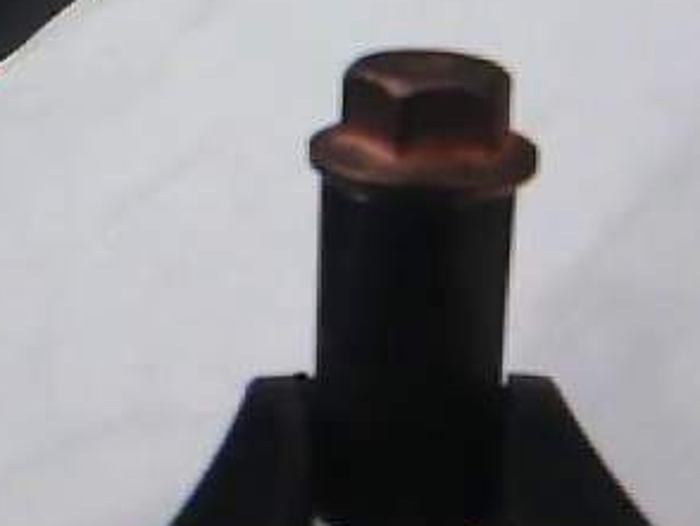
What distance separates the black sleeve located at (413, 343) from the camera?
0.102 m
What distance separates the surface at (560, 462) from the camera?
0.101 m
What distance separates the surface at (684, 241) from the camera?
0.402 m
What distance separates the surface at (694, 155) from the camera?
0.422 m
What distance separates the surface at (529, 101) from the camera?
0.473 m
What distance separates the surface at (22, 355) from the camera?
0.505 m
